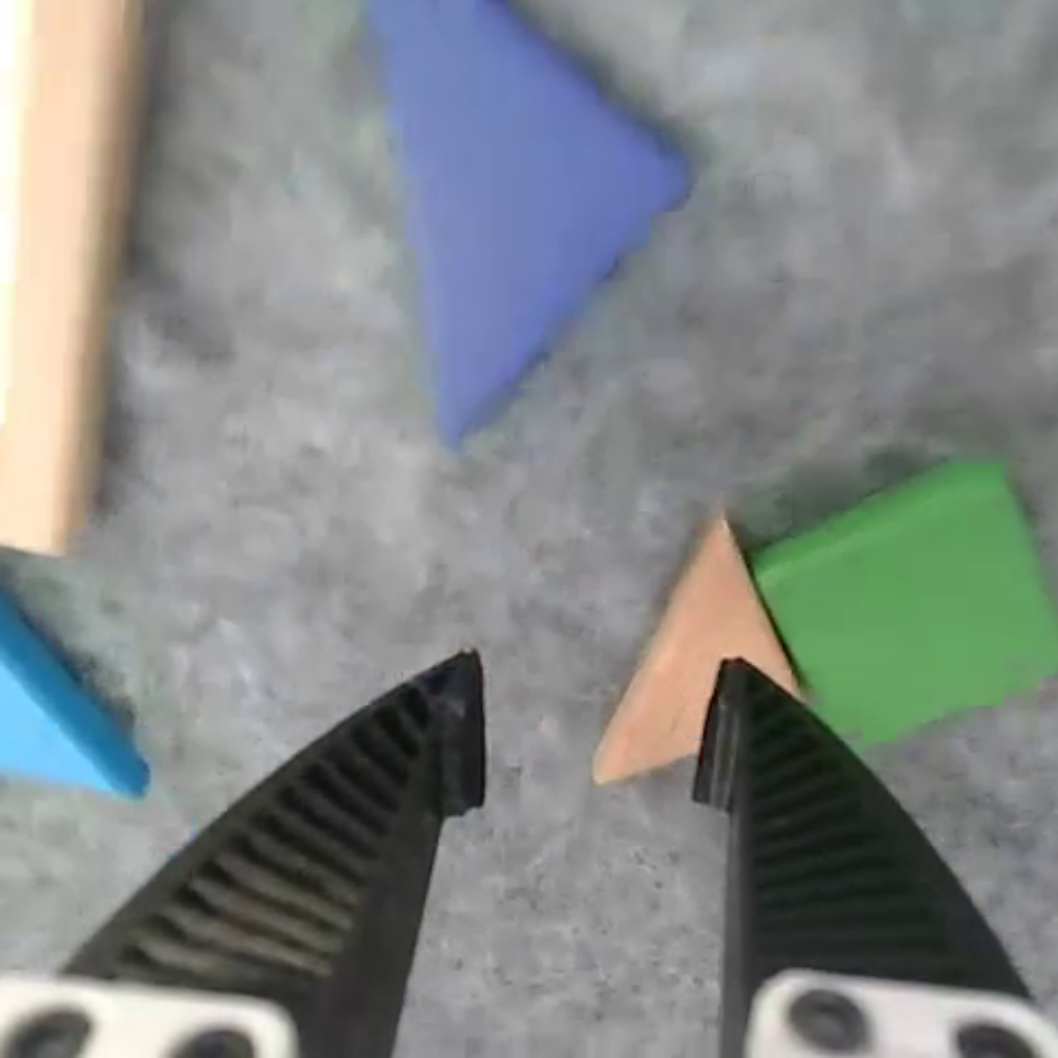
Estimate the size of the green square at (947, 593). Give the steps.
Real size ≈ 3.6 cm
Edge pixels: (796, 662), (1037, 553)
Size in pixels = √((1037 - 796)² + (662 - 553)²) = 265 px
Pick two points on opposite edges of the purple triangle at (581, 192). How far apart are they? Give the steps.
Real size ≈ 3.5 cm
Edge pixels: (408, 222), (689, 175)
Size in pixels = √((689 - 408)² + (222 - 175)²) = 285 px
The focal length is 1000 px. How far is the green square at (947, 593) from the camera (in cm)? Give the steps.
Depth = focal length × real size / size in pixels = 1000 × 3.6 / 265 = 13.6 cm
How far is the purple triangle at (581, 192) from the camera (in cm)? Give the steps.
Depth = focal length × real size / size in pixels = 1000 × 3.5 / 285 = 12.3 cm
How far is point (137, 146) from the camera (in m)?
0.127
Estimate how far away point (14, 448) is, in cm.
13.7
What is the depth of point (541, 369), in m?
0.137
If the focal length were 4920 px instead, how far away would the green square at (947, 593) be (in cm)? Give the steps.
Depth = focal length × real size / size in pixels = 4920 × 3.6 / 265 = 66.8 cm
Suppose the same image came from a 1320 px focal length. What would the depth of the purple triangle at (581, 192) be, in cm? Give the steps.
Depth = focal length × real size / size in pixels = 1320 × 3.5 / 285 = 16.2 cm
